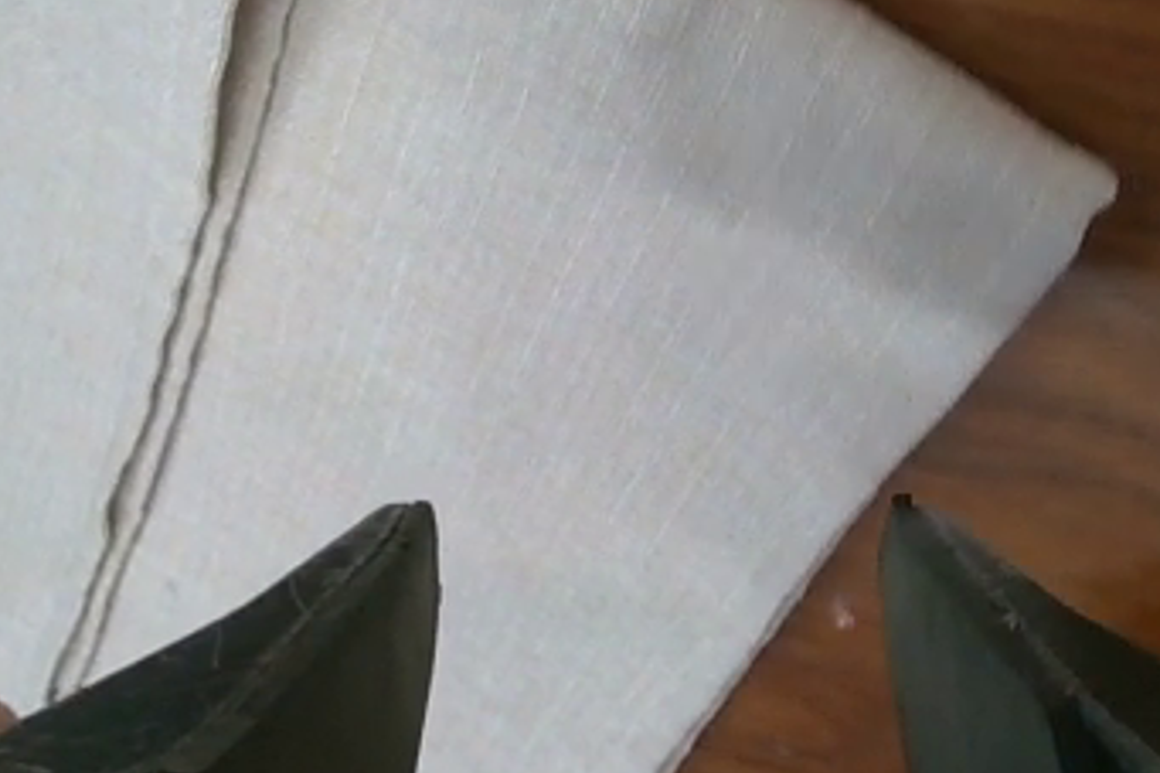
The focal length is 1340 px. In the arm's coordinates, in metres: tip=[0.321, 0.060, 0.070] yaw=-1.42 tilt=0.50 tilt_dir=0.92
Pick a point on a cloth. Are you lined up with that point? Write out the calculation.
Cloth: pixel (620, 243)
Where the gripper would land: (803, 300)
Offset right in the image ≈ -0.030 m
Offset up in the image ≈ 0.005 m
Image right, in the arm's axes = (cos(yaw), sin(yaw)) = (cos(-1.42), sin(-1.42)) = (0.150, -0.989)
Image up, in the arm's axes = (-sin(yaw), cos(yaw)) = (0.989, 0.150)
Move = offset right × image right + offset up × image up = -0.030 × (0.150, -0.989) + 0.005 × (0.989, 0.150) = (0.000, 0.030) m
Target = tip + move = (0.321, 0.060) + (0.000, 0.030) = (0.321, 0.090) m
Length of the move = √(0.000² + 0.030²) = 0.030 m
Lined up (within 0.02 m)? 0.030 ≥ 0.02, so no
